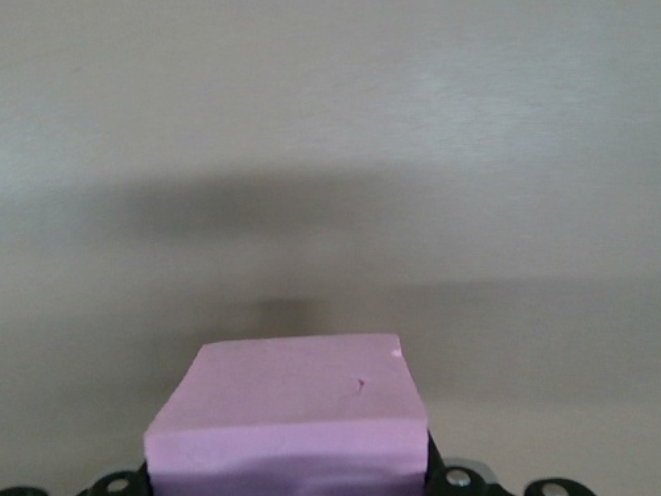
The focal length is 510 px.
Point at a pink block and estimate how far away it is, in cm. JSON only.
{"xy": [286, 445], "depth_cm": 12.3}
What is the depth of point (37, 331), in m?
0.262
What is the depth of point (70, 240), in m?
0.253
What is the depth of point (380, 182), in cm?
24.1
